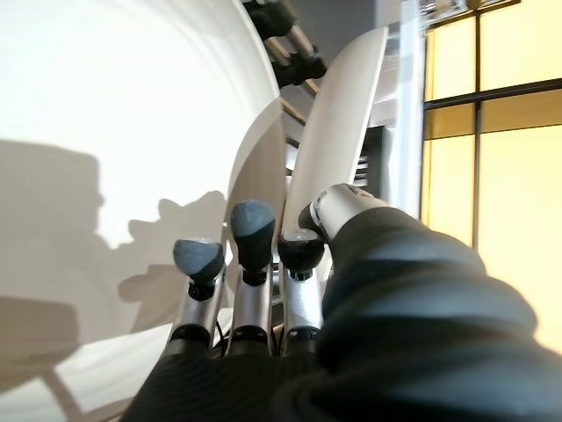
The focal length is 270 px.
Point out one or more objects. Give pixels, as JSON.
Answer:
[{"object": "thin plate", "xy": [347, 106]}, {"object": "big plate", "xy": [115, 115]}]

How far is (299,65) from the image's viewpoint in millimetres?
173

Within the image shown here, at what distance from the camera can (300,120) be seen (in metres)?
0.261

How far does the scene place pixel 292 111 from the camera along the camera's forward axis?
0.819ft
